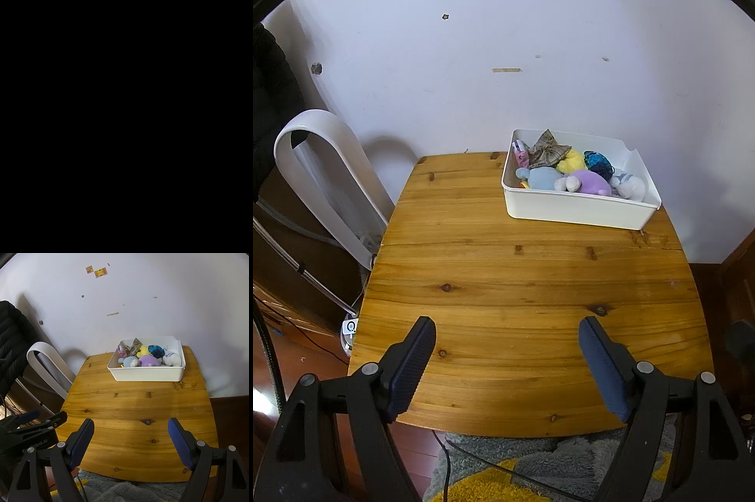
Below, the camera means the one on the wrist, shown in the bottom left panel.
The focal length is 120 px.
### Could you estimate how far the bin seen at [149, 374] is from the camera? No need to be exact.
44 cm

### How much distance separates the camera from point [136, 301]? No need to be exact.
47 cm

### Find the real distance, not the image one, between point [180, 416] and the bin seen at [149, 374]. No need to be exact.
19 cm

### is point [37, 346] nearer to camera compared to point [200, 354]
Yep

### how far away is point [75, 411] from point [202, 357]
No need to be exact.
74 cm

### Depth reading at point [157, 417]? No need to be exact.
35 cm

### I want the depth gap: how far behind point [75, 411] is point [202, 357]? No need to be exact.
13 cm

### How far away from the viewer does point [180, 416] sit? No need to be exact.
32 cm

